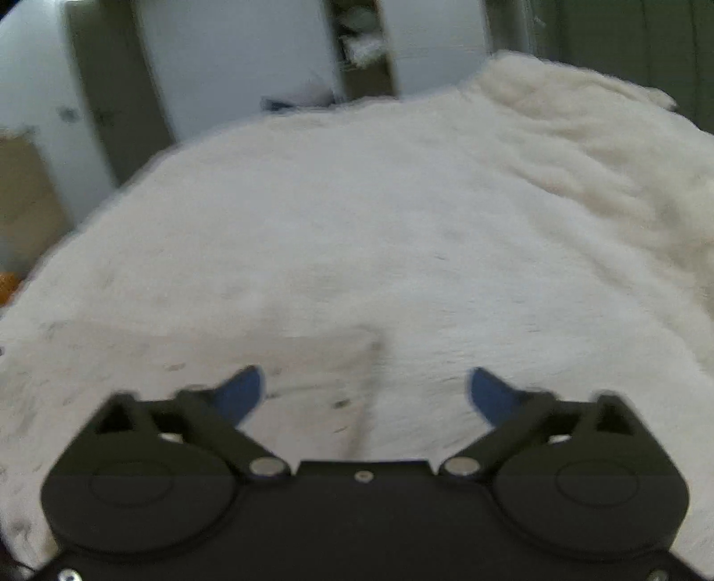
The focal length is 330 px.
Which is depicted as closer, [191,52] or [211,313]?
[211,313]

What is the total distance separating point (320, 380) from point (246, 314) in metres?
0.12

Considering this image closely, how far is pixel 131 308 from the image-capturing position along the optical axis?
0.39 metres

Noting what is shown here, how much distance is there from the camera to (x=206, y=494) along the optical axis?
4.8cm

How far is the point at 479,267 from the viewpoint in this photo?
1.008 feet

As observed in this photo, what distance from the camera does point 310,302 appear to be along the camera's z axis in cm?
31.8

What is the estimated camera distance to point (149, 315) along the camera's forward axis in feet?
1.19

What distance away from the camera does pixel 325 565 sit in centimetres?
3.8

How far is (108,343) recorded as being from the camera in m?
0.34

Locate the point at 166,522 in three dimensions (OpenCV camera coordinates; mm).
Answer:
(-34, 37, 40)

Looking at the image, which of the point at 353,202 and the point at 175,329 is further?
the point at 353,202

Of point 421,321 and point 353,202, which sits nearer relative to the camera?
point 421,321

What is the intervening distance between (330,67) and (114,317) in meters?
2.22

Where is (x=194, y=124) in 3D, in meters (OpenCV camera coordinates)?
(-1.347, -1.425, 2.086)

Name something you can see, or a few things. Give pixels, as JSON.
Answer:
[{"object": "covering", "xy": [603, 148]}]

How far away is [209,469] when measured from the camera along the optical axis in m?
0.05

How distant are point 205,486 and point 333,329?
23.6 centimetres

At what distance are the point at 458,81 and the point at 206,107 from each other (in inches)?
72.08
